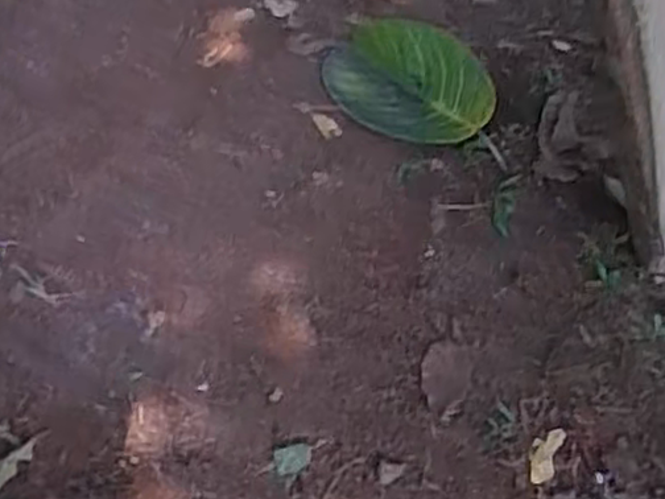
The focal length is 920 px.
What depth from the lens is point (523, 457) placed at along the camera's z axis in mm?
580

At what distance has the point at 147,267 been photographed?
2.359ft

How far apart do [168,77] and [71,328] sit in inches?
12.48

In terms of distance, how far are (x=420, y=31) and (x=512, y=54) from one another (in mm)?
96

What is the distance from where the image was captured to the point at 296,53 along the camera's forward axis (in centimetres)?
90.4

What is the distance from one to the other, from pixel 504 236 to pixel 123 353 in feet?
0.965

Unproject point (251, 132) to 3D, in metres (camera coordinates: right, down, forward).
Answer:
(-0.070, -0.102, 0.806)

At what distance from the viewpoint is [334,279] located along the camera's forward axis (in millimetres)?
689

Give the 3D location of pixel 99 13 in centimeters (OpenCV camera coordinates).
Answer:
(-24.6, -24.9, 98.5)

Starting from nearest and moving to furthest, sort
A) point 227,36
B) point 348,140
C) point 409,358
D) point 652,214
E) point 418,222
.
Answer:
point 652,214 < point 409,358 < point 418,222 < point 348,140 < point 227,36

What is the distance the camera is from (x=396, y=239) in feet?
2.310

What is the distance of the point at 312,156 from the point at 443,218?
0.136 meters

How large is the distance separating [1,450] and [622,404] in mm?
404

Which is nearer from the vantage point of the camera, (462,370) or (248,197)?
(462,370)

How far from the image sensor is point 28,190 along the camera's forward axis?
0.790 metres

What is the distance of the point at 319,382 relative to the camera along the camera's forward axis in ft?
2.067

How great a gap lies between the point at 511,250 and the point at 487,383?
12.4cm

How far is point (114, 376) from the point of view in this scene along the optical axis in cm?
65.2

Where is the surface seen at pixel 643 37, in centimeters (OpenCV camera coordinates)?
(14.5, -9.9, 42.2)

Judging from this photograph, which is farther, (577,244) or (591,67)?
(591,67)

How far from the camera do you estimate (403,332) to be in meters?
0.653

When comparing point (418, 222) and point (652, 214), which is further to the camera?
point (418, 222)

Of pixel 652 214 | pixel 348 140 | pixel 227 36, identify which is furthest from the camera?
pixel 227 36
